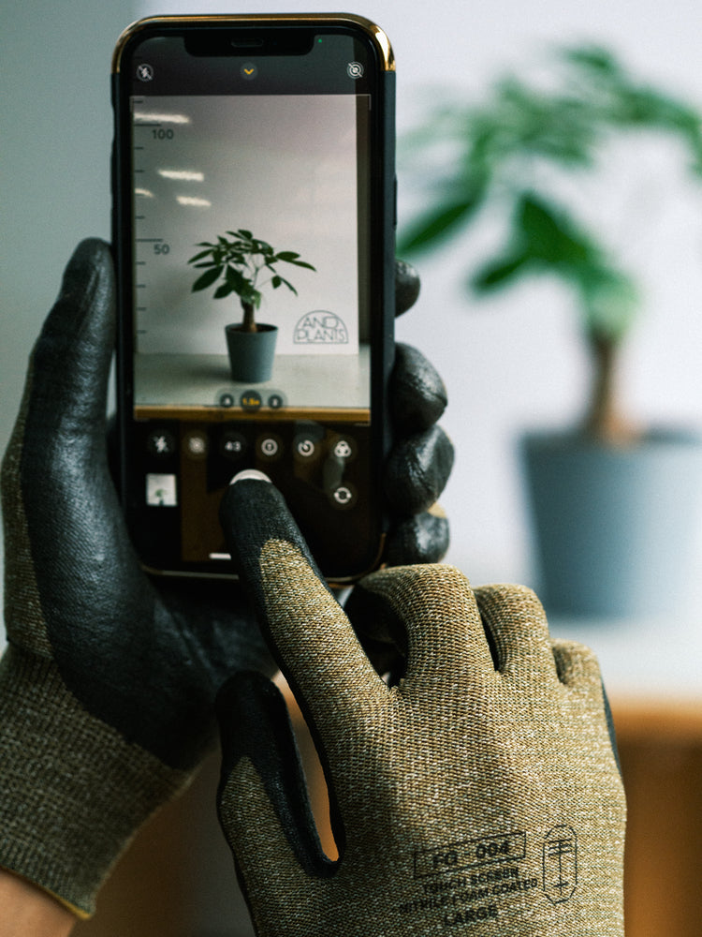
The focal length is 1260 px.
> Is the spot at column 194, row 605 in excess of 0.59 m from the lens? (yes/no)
no
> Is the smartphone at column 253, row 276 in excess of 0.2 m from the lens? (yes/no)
yes
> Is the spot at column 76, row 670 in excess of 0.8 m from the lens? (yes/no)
no
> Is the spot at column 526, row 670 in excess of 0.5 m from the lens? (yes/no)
no
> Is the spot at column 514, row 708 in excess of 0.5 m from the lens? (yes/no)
no
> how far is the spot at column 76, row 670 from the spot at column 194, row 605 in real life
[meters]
0.048
